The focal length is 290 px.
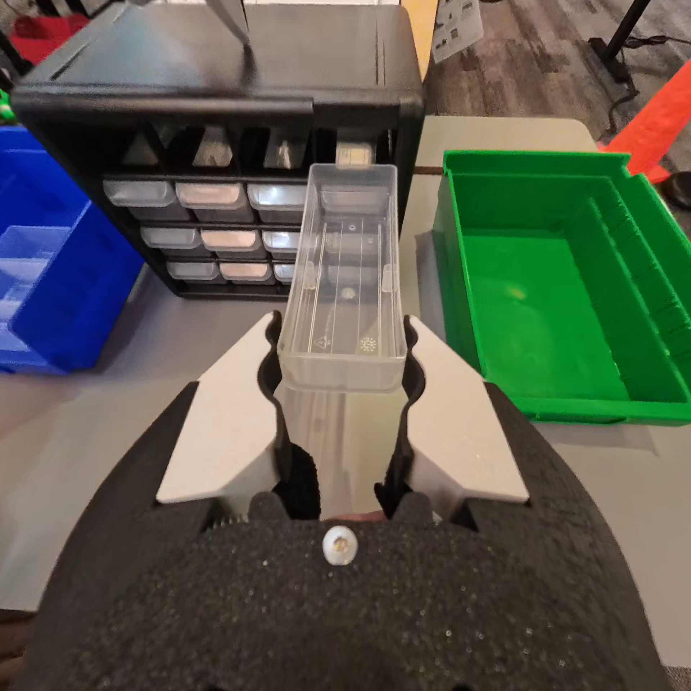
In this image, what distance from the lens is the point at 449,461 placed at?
68 millimetres

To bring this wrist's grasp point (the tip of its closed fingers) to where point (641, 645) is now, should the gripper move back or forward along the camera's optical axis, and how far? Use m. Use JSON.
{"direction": "back", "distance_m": 0.110}

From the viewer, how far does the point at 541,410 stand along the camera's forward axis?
25.5cm

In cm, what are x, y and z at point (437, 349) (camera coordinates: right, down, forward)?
(3.3, 0.1, 10.5)

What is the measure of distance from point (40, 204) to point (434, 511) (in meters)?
0.650

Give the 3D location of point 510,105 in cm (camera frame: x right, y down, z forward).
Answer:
(98.9, -143.2, 173.4)

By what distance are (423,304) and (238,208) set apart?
0.234 m

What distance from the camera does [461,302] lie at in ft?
0.871

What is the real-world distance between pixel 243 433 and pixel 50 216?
1.960 feet

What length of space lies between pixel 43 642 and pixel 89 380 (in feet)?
1.217

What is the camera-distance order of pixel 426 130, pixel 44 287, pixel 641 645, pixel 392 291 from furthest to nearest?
pixel 426 130, pixel 44 287, pixel 392 291, pixel 641 645

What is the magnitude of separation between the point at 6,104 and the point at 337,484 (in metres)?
0.829

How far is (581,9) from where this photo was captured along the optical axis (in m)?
2.358

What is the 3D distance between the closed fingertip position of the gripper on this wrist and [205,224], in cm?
20.4

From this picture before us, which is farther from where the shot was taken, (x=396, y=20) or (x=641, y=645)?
(x=396, y=20)

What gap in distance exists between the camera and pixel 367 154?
224 millimetres

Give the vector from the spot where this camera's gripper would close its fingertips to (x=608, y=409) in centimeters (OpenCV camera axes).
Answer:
(23.1, 7.1, 10.2)

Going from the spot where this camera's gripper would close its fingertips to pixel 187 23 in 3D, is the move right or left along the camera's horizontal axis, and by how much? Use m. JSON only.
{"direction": "left", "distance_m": 0.122}

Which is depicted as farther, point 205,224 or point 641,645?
point 205,224

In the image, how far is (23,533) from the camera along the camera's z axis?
0.855ft

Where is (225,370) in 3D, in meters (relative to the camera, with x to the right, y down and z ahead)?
(-0.040, 0.008, 0.096)

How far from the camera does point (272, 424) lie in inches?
3.01

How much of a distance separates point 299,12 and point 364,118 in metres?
0.148

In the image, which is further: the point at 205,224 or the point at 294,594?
the point at 205,224

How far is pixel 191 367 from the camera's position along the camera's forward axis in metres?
0.330

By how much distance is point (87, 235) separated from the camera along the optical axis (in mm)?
303

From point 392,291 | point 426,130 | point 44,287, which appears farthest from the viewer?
point 426,130
